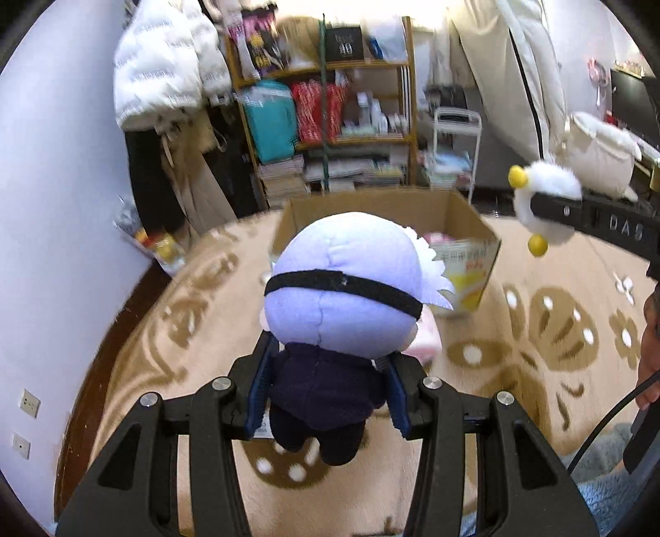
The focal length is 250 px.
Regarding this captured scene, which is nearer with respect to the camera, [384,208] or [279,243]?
[279,243]

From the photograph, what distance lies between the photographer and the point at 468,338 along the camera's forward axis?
0.274 m

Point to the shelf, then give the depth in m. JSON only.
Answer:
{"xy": [326, 103], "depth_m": 0.775}

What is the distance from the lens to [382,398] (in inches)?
3.43

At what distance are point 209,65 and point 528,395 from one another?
111.8cm

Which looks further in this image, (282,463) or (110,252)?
(110,252)

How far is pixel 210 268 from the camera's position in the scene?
438 mm

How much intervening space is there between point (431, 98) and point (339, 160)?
0.482 meters

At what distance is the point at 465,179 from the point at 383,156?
38.2 centimetres

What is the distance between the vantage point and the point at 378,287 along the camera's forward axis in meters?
0.081

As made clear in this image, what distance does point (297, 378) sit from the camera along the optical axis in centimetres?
8.3

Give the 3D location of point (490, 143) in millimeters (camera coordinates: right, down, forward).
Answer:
(905, -691, 1063)

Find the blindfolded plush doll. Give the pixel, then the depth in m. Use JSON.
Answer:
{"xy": [342, 289], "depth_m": 0.080}

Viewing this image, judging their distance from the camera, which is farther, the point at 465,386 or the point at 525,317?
the point at 525,317

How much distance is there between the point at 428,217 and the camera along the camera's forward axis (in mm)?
354

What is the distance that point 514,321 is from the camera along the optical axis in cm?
27.4

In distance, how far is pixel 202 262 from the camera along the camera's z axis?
0.466m

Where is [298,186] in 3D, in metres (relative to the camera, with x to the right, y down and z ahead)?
(-0.121, -0.353, 1.042)

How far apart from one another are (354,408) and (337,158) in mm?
1092
